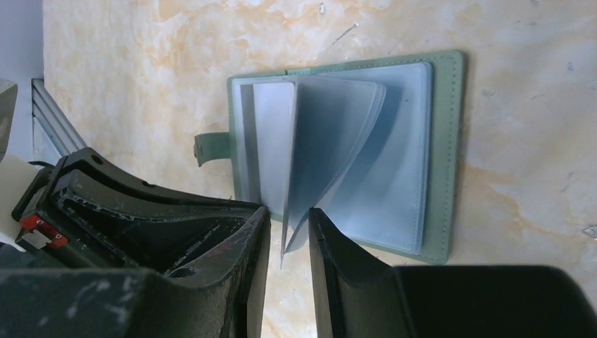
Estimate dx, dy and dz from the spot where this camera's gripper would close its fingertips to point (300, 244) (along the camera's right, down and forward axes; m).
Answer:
(0.005, 0.030, 0.058)

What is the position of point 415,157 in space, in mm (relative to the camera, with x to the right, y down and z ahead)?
(60, -7, 157)

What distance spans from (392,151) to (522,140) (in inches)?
2.25

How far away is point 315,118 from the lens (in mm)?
184

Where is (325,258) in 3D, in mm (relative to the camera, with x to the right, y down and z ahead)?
(8, 25, 87)

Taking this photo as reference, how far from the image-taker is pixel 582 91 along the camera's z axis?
0.377 feet

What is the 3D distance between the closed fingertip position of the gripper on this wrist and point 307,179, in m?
0.049

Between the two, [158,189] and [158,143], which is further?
[158,143]

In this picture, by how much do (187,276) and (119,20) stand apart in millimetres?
356

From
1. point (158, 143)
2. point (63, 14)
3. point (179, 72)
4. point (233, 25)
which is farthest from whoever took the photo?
point (63, 14)

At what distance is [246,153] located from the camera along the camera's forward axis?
223mm

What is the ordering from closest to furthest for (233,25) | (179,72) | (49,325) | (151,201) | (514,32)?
(49,325) → (514,32) → (151,201) → (233,25) → (179,72)

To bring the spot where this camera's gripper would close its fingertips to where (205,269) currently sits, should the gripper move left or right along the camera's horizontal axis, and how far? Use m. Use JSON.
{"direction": "left", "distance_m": 0.019}

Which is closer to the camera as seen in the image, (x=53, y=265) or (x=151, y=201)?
(x=53, y=265)

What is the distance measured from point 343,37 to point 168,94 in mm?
189

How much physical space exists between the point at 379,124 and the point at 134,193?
148mm

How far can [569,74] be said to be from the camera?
0.117 m

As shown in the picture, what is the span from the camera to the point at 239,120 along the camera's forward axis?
22.4 centimetres

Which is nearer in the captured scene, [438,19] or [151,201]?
[438,19]

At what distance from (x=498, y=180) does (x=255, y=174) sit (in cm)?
15.0

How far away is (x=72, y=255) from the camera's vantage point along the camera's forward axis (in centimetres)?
14.4

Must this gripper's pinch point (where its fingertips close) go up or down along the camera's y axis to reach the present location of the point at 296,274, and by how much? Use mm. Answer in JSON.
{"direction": "down", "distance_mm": 56}

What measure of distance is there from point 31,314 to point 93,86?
17.58 inches

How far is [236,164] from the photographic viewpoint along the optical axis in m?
0.239

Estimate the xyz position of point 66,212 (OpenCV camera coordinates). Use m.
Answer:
(-0.111, 0.020, 0.143)

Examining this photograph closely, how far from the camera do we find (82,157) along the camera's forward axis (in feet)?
0.547

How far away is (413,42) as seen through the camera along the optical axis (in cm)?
14.9
